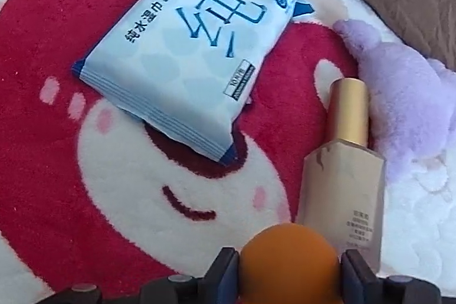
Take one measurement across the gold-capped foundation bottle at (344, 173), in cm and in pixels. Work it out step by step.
Real span ≈ 4.2 cm
Edges: (303, 170), (384, 176)
Apparent span = √((384 − 303)² + (176 − 170)²) = 81 px
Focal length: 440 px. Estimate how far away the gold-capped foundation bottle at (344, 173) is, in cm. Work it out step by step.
Depth = focal length × real span ÷ apparent span = 440 × 4.2 ÷ 81 = 22.8 cm
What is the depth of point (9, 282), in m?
0.138
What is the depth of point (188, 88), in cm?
19.0
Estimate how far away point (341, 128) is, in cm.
23.8
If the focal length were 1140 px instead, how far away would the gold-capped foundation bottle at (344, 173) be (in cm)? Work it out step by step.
Depth = focal length × real span ÷ apparent span = 1140 × 4.2 ÷ 81 = 59.1 cm
